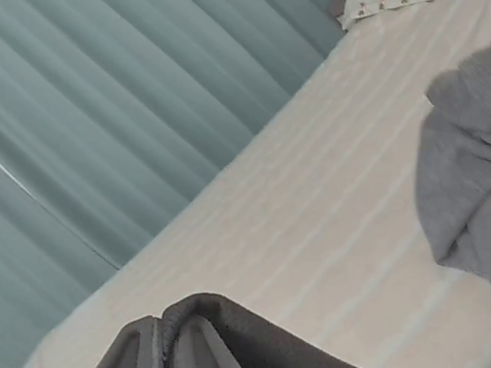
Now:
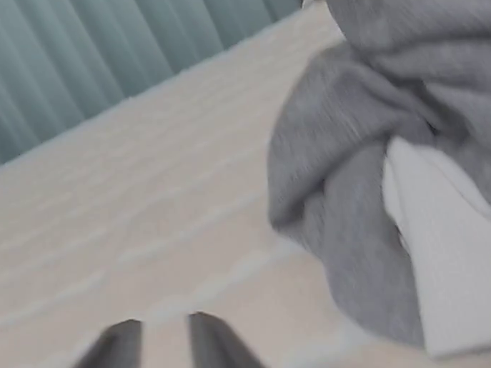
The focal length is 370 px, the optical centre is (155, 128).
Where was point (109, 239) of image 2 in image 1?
[305, 310]
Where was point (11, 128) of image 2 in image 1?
[118, 229]
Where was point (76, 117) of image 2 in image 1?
[177, 199]
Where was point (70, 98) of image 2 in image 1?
[163, 183]
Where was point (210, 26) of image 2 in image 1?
[264, 74]
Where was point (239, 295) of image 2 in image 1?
[437, 318]
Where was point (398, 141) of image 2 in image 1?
out of view
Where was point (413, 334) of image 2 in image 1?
out of view
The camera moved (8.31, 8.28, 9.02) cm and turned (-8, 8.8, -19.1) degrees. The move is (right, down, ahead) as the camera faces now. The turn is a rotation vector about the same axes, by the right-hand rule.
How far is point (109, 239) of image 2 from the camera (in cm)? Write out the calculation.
Match in image 1: (305, 310)
Lens distortion: too large to triangulate
Estimated depth ≈ 32.8 cm
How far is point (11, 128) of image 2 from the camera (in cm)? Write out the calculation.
Match in image 1: (118, 229)
Lens distortion: too large to triangulate
Estimated depth ≈ 137.0 cm
